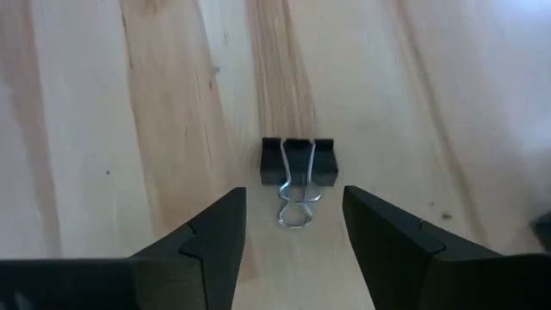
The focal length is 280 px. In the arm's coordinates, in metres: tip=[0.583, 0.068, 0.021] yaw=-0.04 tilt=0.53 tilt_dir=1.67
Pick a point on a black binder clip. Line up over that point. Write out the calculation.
Black binder clip: pixel (299, 160)
Spot straight below the gripper: (300, 201)
Gap right in the picture ≈ -0.001 m
Gap up in the picture ≈ 0.018 m
Picture right, in the arm's axes = (cos(yaw), sin(yaw)) = (cos(-0.04), sin(-0.04)) = (0.999, -0.040)
Picture up, in the arm's axes = (-sin(yaw), cos(yaw)) = (0.040, 0.999)
Move = gap right · picture right + gap up · picture up = -0.001 · (0.999, -0.040) + 0.018 · (0.040, 0.999) = (0.000, 0.018) m
Target = tip + move = (0.583, 0.068) + (0.000, 0.018) = (0.583, 0.086) m
Length of the move = √(0.000² + 0.018²) = 0.018 m
Lined up before moving (within 0.02 m)? 0.018 < 0.02, so yes
